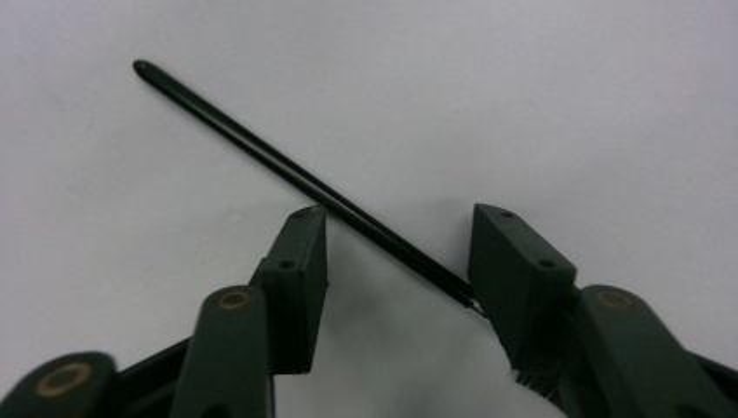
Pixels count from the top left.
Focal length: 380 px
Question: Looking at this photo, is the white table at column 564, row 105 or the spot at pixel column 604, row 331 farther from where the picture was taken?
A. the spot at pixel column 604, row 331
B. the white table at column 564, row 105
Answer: B.

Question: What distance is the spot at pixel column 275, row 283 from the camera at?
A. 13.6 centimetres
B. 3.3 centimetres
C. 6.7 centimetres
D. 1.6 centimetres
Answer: C.

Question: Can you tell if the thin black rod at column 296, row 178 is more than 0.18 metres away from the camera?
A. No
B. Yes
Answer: A.

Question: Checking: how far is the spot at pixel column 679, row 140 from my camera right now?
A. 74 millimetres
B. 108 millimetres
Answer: B.

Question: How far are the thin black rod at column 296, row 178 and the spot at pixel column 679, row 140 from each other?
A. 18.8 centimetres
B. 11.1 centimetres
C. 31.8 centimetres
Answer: B.

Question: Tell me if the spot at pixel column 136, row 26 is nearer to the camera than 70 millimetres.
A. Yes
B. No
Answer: B.

